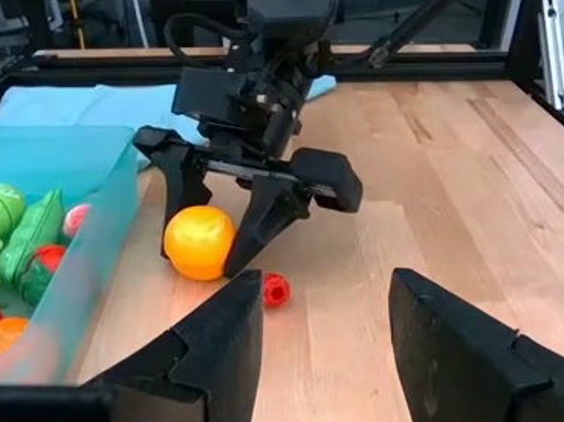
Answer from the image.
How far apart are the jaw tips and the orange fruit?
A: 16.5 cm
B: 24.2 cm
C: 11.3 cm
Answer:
B
